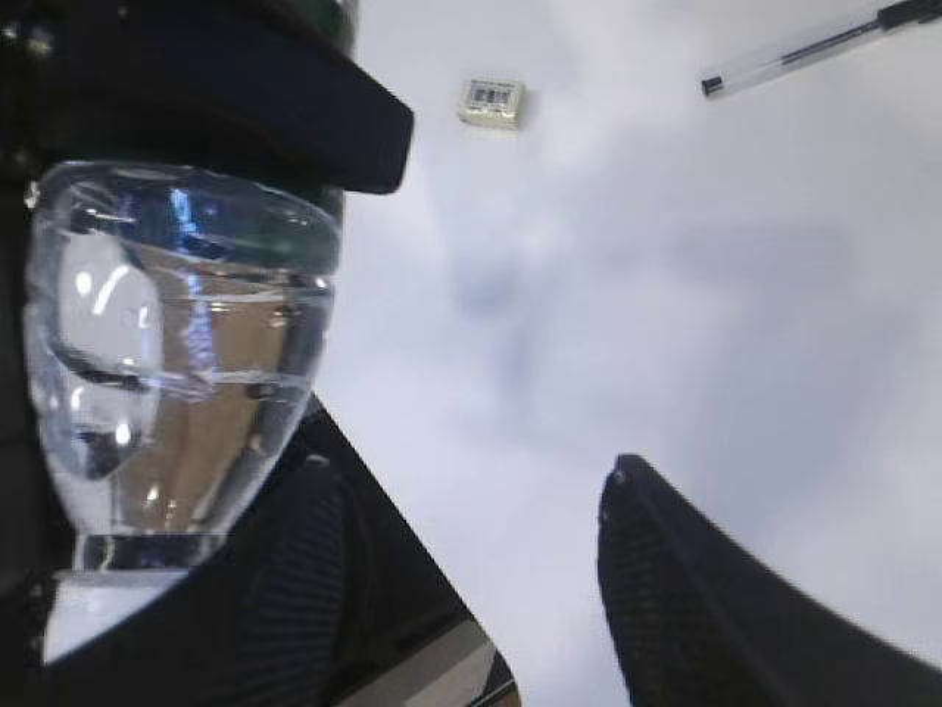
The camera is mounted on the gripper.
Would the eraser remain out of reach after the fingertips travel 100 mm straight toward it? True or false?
true
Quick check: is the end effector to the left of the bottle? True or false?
false
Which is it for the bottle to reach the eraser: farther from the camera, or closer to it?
farther
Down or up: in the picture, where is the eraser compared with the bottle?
up
